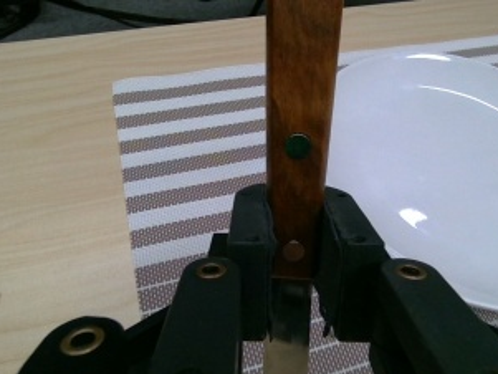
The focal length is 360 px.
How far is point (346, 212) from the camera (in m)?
0.089
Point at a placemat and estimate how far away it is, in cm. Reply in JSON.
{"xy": [189, 116], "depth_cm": 25.1}
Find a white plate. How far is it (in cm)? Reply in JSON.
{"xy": [472, 166], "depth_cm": 23.7}
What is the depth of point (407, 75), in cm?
27.2
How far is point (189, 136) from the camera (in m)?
0.241
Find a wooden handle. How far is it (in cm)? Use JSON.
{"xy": [303, 20], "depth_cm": 7.3}
